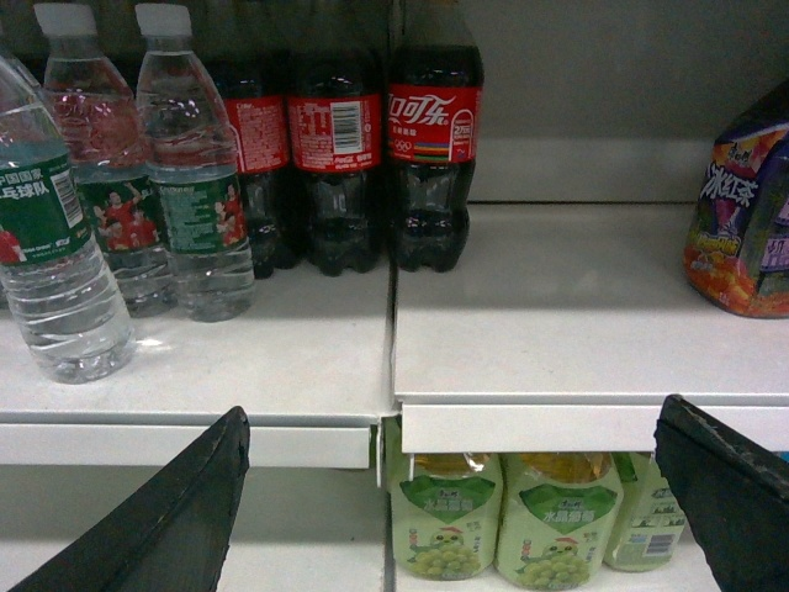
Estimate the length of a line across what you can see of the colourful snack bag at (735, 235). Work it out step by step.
Real span ≈ 15.0 cm
Edge pixels: (735, 121), (735, 313)
Apparent span = 313 - 121 = 192 px
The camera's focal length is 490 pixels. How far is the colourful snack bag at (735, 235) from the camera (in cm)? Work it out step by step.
Distance from the camera = focal length * real span / apparent span = 490 * 15.0 / 192 = 38.3 cm
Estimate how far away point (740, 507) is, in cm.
7.8
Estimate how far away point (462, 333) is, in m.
0.37
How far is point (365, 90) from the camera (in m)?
0.39
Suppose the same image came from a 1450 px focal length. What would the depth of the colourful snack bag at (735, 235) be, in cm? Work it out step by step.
Distance from the camera = focal length * real span / apparent span = 1450 * 15.0 / 192 = 113.3 cm
